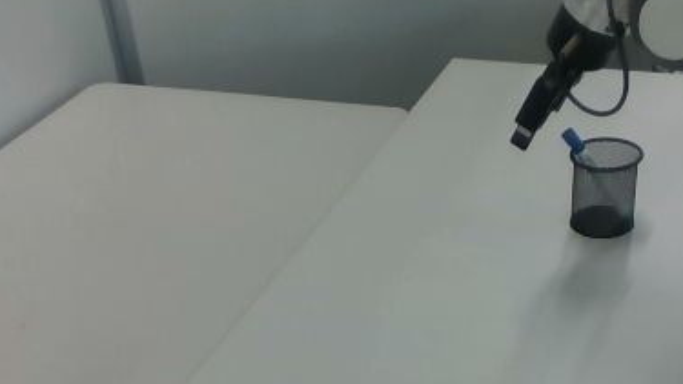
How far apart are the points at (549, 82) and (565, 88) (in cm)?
4.4
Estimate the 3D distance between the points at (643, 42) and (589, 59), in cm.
14.9
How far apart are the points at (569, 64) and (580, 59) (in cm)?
1.4
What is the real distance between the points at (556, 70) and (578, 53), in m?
0.032
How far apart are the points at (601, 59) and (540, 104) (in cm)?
7.9
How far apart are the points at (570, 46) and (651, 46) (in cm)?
16.1
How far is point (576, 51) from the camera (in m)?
1.168
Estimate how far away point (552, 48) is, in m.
1.185
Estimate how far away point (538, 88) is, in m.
1.181
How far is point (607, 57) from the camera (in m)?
1.179
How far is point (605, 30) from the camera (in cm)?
113.3
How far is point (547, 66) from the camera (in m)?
1.216
